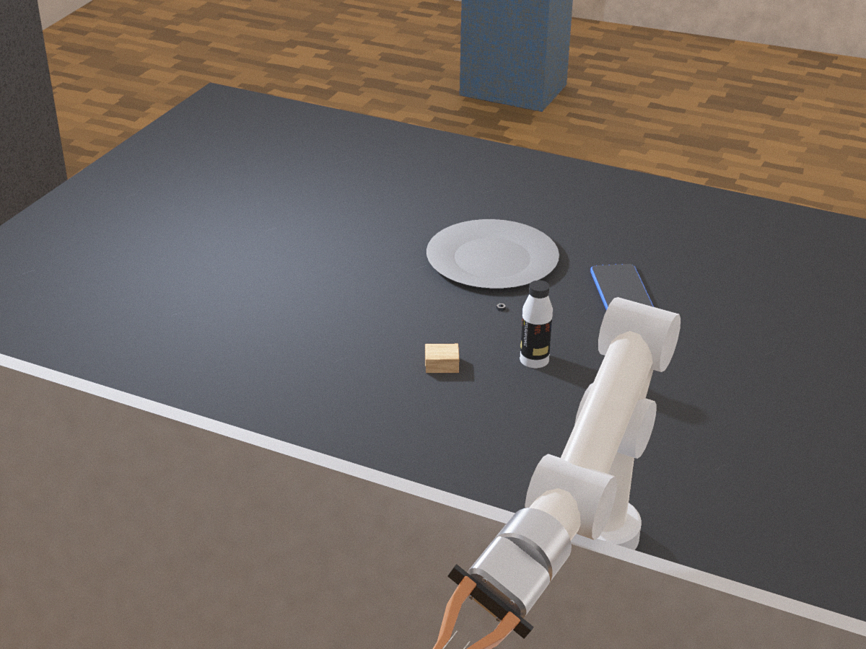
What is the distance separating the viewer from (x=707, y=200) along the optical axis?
7.956ft

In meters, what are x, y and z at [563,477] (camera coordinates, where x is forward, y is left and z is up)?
(1.387, -0.139, -0.163)

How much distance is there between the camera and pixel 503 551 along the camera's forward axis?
1.30 metres

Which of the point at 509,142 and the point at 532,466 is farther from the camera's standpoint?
the point at 509,142

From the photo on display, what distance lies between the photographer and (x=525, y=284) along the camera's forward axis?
2.15m

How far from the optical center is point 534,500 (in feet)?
4.57

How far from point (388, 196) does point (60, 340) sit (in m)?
0.69

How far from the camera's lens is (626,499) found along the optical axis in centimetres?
162.0

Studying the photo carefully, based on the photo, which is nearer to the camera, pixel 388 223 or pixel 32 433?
pixel 32 433

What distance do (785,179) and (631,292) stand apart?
96.81 inches

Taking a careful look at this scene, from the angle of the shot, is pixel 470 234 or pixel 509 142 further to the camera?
pixel 509 142

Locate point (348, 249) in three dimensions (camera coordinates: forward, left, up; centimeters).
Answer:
(226.6, 14.7, 13.0)

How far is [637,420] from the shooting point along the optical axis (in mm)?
1527

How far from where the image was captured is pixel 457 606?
125.2 centimetres

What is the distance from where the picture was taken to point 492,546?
4.284ft

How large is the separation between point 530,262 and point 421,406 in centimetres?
43.9

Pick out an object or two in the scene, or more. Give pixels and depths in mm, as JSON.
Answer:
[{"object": "plate", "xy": [492, 253], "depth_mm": 2253}, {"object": "phone", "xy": [620, 283], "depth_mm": 2169}]

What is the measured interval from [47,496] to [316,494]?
459 mm
